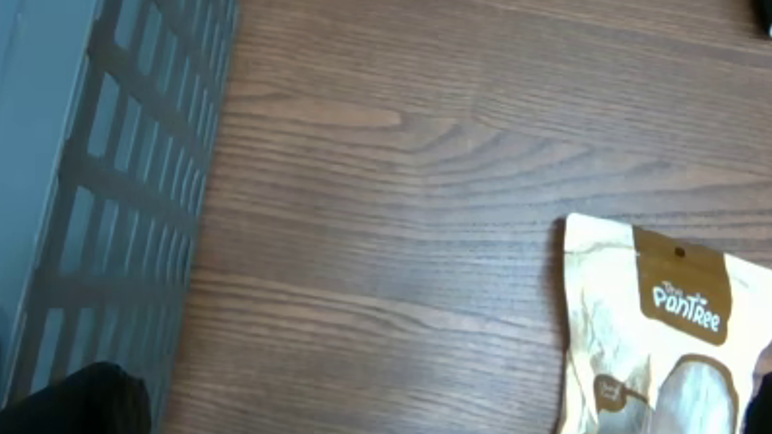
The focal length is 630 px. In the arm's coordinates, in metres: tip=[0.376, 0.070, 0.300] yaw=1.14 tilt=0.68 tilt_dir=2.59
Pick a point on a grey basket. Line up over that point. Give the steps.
Grey basket: at (78, 43)
Going straight down, the gripper lands at: (388, 339)
Error right in the image ~ -0.087 m
Error up in the image ~ 0.079 m
Image right, in the arm's axes = (cos(yaw), sin(yaw)) = (cos(1.14), sin(1.14)) = (0.418, 0.909)
Image up, in the arm's axes = (-sin(yaw), cos(yaw)) = (-0.909, 0.418)
Move = error right * image right + error up * image up = -0.087 * (0.418, 0.909) + 0.079 * (-0.909, 0.418) = (-0.108, -0.046) m
Target = tip + move = (0.376, 0.070) + (-0.108, -0.046) = (0.268, 0.024) m
Length of the move = sqrt((-0.108)**2 + (-0.046)**2) = 0.117 m
Lined up before moving (within 0.02 m)? 0.117 >= 0.02, so no
